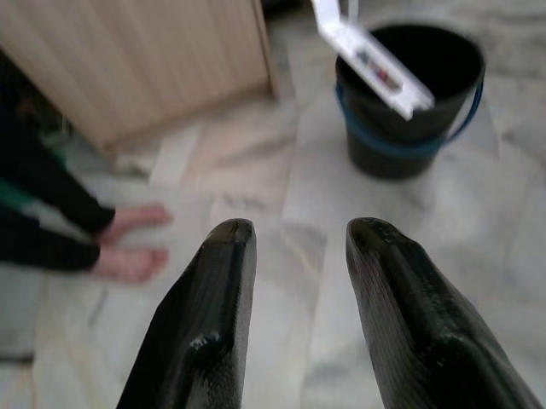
<question>Give me the depth of the spot at pixel (294,283). Tell me briefly.</question>
<answer>78.2 cm from the camera.</answer>
<question>Give me the depth of the spot at pixel (508,158). Tell me briefly.</question>
<answer>87.8 cm from the camera.</answer>
<question>Give me the depth of the spot at pixel (272,377). Tell me briefly.</question>
<answer>68.4 cm from the camera.</answer>
<question>Give me the depth of the spot at pixel (390,71). Tell me briefly.</question>
<answer>68.0 cm from the camera.</answer>
<question>Give me the depth of the spot at pixel (105,223). Tell me briefly.</question>
<answer>86.6 cm from the camera.</answer>
<question>Give me the depth of the spot at pixel (45,340). Tell me briefly.</question>
<answer>82.8 cm from the camera.</answer>
<question>What distance separates the spot at pixel (293,100) from the camera? Tell me briefly.</question>
<answer>The depth is 111.3 cm.</answer>
